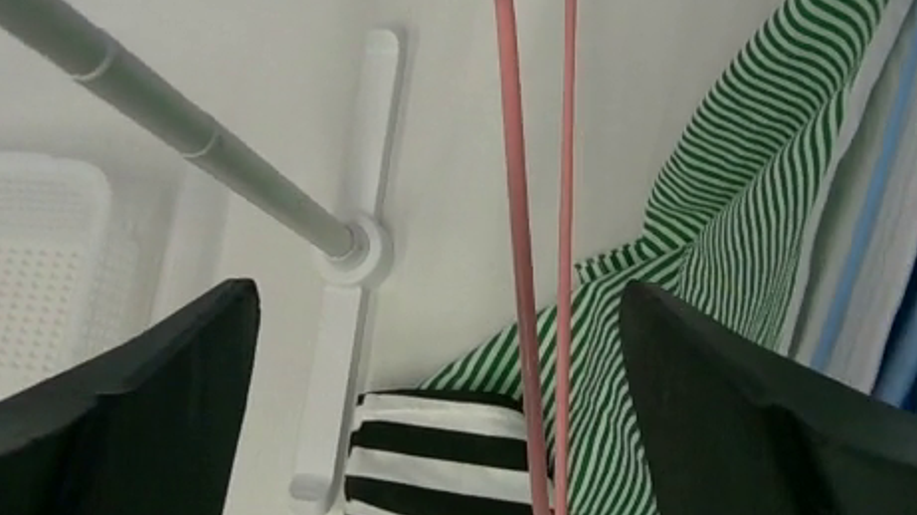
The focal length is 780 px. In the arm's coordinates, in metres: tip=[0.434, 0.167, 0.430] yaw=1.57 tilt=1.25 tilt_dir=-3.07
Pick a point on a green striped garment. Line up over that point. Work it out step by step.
Green striped garment: at (756, 189)
Going straight down, the gripper lands at: (583, 437)
Offset right in the picture: about 0.099 m
Offset up in the picture: about 0.099 m
Picture right, in the arm's axes = (cos(yaw), sin(yaw)) = (cos(1.57), sin(1.57)) = (0.001, 1.000)
Picture up, in the arm's axes = (-sin(yaw), cos(yaw)) = (-1.000, 0.001)
Move = offset right * picture right + offset up * picture up = 0.099 * (0.001, 1.000) + 0.099 * (-1.000, 0.001) = (-0.099, 0.099) m
Target = tip + move = (0.434, 0.167) + (-0.099, 0.099) = (0.335, 0.266) m
Length of the move = sqrt((-0.099)^2 + 0.099^2) = 0.140 m
Already lined up (within 0.02 m)? 0.140 >= 0.02, so no
